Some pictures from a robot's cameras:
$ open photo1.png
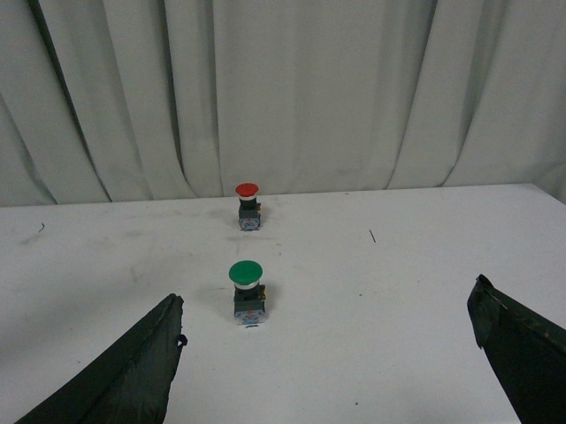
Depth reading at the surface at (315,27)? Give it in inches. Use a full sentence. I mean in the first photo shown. The depth at the surface at (315,27) is 20.7 inches.
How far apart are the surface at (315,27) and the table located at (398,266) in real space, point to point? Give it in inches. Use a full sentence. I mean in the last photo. The direct distance between the surface at (315,27) and the table located at (398,266) works out to 14.8 inches.
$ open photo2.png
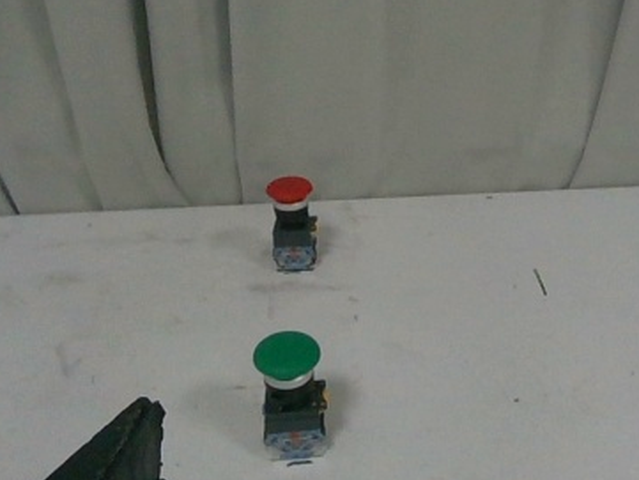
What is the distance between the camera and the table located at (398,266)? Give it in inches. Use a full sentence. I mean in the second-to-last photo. The camera sees the table located at (398,266) at a depth of 20.3 inches.
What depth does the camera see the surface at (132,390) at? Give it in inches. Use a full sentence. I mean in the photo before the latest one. The estimated depth of the surface at (132,390) from the camera is 2.9 inches.
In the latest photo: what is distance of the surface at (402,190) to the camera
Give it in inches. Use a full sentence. The surface at (402,190) sits 27.8 inches from the camera.
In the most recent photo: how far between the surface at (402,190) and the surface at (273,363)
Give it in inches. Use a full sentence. In the real scene, the surface at (402,190) and the surface at (273,363) are separated by 13.7 inches, point to point.
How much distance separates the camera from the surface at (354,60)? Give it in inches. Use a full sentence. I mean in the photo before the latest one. The camera is separated from the surface at (354,60) by 21.9 inches.
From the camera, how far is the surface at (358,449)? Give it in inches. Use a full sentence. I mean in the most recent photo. The surface at (358,449) has a depth from the camera of 17.1 inches.
